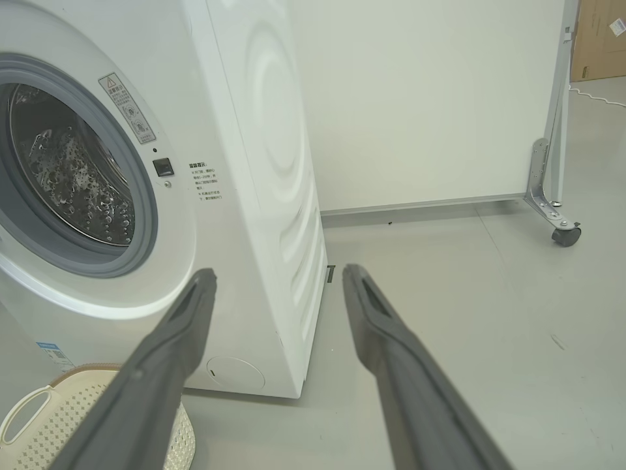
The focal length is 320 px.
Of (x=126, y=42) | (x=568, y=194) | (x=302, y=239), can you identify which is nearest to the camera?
(x=126, y=42)

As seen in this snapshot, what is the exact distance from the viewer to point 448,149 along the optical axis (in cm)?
96.8

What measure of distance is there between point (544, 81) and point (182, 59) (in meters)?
0.936

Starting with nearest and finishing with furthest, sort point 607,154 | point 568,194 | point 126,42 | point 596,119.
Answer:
point 126,42, point 568,194, point 607,154, point 596,119

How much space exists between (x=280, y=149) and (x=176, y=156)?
0.608 feet

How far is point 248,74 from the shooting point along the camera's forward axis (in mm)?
405

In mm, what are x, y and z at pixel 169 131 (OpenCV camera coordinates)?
(-159, -115, 345)

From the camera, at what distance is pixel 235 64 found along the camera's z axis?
37.2 cm

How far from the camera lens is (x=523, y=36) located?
820 mm

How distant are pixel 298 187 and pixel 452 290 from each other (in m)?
0.460

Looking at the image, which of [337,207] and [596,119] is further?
[596,119]

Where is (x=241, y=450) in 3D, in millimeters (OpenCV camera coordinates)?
(-122, 369, 545)

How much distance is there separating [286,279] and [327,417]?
26.2 cm

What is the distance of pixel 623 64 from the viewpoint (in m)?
2.291

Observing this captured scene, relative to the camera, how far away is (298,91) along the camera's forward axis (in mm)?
653

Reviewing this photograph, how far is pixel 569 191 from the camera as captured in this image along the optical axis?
1104 mm

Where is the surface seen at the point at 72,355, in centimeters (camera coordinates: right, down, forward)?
(-51.8, 26.0, 64.6)

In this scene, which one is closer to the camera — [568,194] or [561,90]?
[561,90]

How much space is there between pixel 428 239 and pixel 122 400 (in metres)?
1.016

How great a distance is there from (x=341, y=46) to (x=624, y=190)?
3.177 feet

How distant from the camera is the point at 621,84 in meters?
2.100

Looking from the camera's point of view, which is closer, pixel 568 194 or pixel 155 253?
pixel 155 253

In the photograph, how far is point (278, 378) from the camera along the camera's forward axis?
1.829 ft
